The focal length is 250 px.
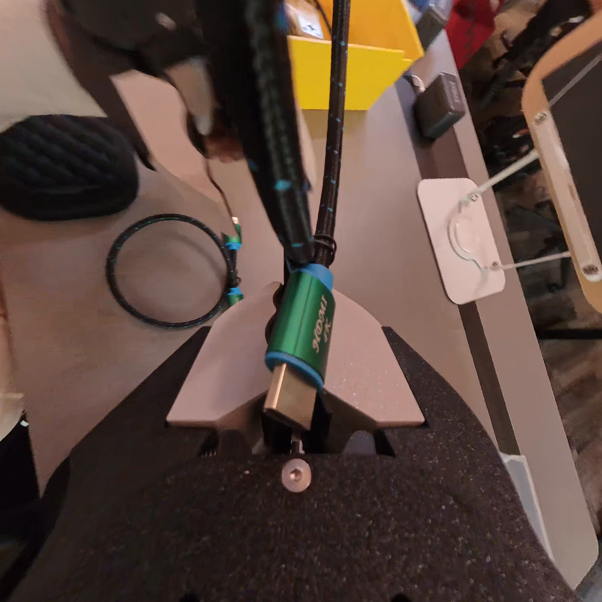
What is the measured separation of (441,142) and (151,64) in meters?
0.530

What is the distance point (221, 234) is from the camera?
306 millimetres

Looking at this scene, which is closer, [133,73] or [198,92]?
[133,73]

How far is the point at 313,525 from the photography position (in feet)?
0.143

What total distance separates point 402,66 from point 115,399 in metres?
0.534

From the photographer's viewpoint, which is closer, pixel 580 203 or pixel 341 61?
pixel 341 61

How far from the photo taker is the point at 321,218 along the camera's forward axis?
92mm

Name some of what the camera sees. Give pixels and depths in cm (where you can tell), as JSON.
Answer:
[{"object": "coiled HDMI cable", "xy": [169, 270]}, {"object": "green plug", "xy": [301, 325], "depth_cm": 6.3}, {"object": "yellow bin", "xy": [369, 78], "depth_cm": 35.3}]

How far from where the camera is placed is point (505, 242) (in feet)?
1.690

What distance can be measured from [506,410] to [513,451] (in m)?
0.067

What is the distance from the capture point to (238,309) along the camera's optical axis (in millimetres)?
104

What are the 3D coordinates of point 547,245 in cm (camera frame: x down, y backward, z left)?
(-35.8, -163.6, -159.9)

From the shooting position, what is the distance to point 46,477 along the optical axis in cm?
22.0

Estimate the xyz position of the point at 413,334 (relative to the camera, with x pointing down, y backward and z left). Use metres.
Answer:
(0.051, -0.393, -0.175)

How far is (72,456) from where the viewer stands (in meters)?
0.222

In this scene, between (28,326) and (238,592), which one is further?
(28,326)

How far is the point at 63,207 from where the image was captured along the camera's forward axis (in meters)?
0.241

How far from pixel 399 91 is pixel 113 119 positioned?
0.526 metres
